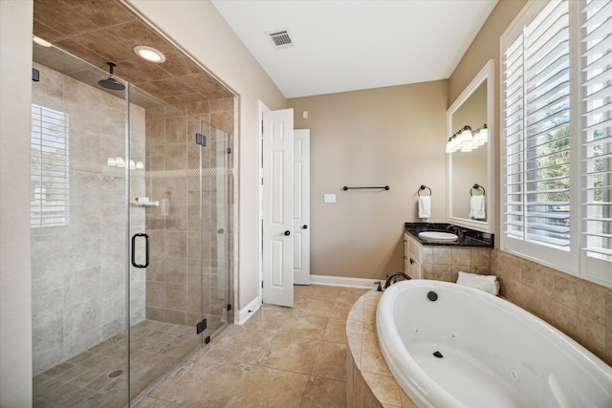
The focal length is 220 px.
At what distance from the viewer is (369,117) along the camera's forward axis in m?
3.07

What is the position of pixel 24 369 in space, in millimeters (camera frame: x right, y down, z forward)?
(-952, 559, 750)

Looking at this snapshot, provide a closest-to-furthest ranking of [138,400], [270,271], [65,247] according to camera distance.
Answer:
1. [138,400]
2. [65,247]
3. [270,271]

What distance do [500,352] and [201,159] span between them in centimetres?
259

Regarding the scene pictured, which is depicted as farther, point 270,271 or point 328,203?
point 328,203

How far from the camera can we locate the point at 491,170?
181 cm

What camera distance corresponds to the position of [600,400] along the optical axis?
800 millimetres

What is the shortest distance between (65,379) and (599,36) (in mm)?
3238

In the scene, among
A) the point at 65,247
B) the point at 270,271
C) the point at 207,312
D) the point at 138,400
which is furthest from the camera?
the point at 270,271

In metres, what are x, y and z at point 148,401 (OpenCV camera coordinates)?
(-0.95, 1.19, 1.34)

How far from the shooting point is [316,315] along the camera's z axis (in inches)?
92.5

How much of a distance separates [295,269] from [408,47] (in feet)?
9.80

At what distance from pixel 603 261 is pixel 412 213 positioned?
198 cm

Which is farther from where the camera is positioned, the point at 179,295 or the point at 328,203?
the point at 328,203

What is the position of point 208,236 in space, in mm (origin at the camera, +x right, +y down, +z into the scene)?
(-932, 312, 2129)

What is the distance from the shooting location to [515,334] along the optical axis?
1.23m

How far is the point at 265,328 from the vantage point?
6.93 ft

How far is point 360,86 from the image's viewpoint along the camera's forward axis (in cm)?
302

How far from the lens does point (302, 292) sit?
2951 millimetres

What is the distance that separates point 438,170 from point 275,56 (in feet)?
7.85

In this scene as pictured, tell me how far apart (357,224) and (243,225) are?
1619mm

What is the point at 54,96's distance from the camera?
143 cm

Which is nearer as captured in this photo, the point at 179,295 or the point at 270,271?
the point at 179,295
